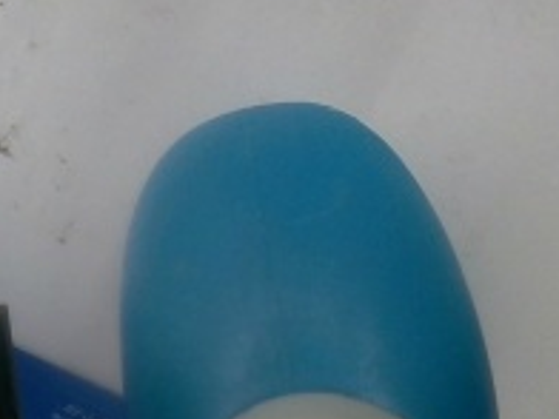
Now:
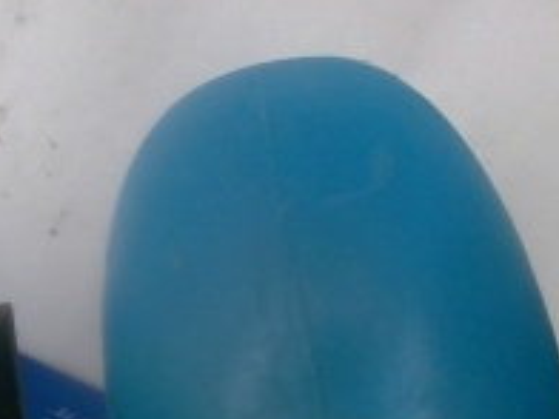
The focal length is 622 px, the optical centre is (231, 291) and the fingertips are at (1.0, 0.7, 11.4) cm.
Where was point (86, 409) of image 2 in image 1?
[92, 405]
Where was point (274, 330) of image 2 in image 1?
[255, 318]
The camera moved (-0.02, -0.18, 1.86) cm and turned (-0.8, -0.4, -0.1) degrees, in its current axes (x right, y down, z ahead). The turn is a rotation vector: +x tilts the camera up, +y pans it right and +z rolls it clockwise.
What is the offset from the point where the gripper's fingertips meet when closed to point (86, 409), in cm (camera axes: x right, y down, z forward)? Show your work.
Match in image 1: (92, 405)
Lens distortion: small
Without the rotation = (92, 405) rotated by (0.8, 0.4, 0.1) degrees = (97, 396)
Disparity in y = 396 - 409 = -13 px
Pixels from centre = 396 - 291 = 105 px
Depth = (focal length * move down - pixels from centre * move ahead) / disparity = (622 * (-0.18) - 105 * 1.86) / (-13) = (-111.96 - 195.3) / (-13) = -307.26 / (-13) = 23.6 cm
Right of the camera = (x - centre x) * depth / focal length = (86 - 231) * 23.6 / 622 = -5.5 cm
Down from the camera = (y - centre y) * depth / focal length = (409 - 291) * 23.6 / 622 = 4.5 cm
Offset = (right, down, depth) - fingertips = (-5.5, 4.5, 23.6) - (1.0, 0.7, 11.4) = (-6.5, 3.8, 12.2) cm
Would closing now pinch that exact spot? no
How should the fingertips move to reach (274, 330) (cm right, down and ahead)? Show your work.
Match in image 1: (255, 318)
Lens distortion: small
Without the rotation = (255, 318) rotated by (0.8, 0.4, 0.1) degrees = (259, 309)
Disparity in y = 309 - 330 = -21 px
Pixels from centre = 309 - 291 = 18 px
Depth = (focal length * move down - pixels from centre * move ahead) / disparity = (622 * (-0.18) - 18 * 1.86) / (-21) = (-111.96 - 33.48) / (-21) = -145.44 / (-21) = 6.9 cm
Right of the camera = (x - centre x) * depth / focal length = (274 - 231) * 6.9 / 622 = 0.5 cm
Down from the camera = (y - centre y) * depth / focal length = (330 - 291) * 6.9 / 622 = 0.4 cm
Offset = (right, down, depth) - fingertips = (0.5, 0.4, 6.9) - (1.0, 0.7, 11.4) = (-0.5, -0.3, -4.5) cm
Would closing now pinch that exact spot? maybe
